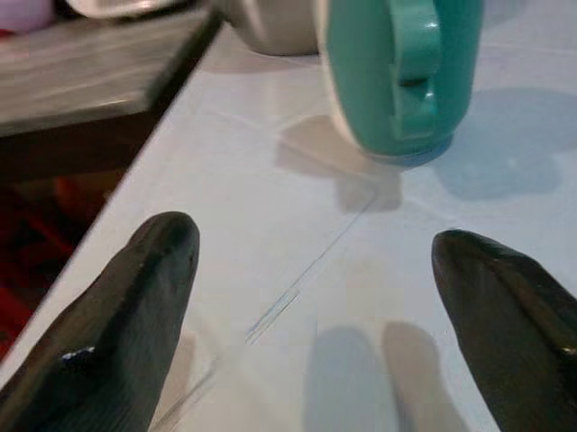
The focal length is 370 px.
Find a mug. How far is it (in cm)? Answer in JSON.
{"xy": [399, 58], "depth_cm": 13.2}
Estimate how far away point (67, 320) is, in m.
0.06
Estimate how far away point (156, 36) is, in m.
0.55
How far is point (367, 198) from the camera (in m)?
0.19
